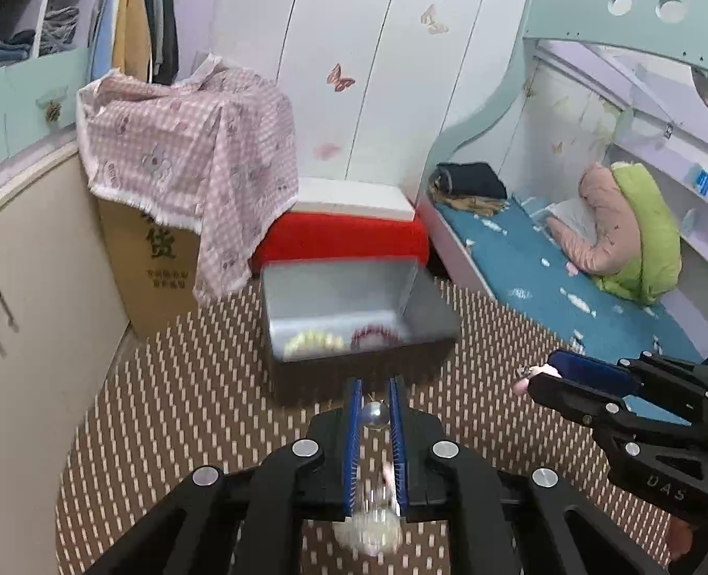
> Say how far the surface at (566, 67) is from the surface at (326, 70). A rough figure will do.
125 centimeters.
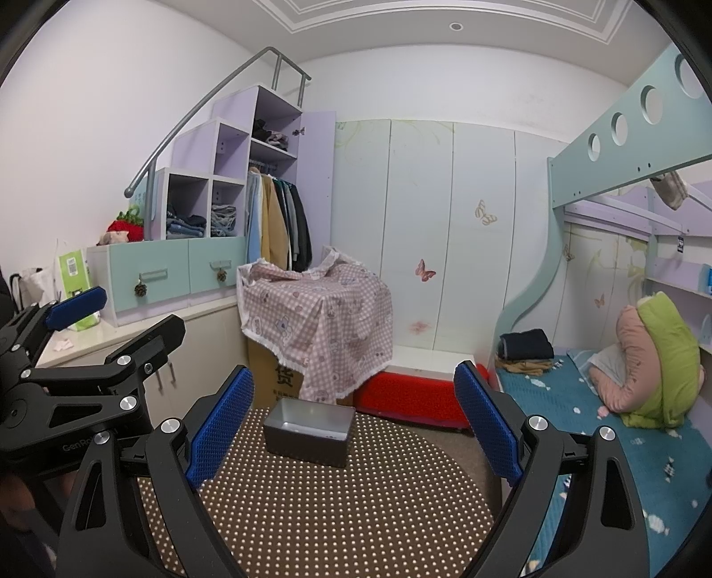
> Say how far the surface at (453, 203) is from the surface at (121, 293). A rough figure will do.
173 centimeters.
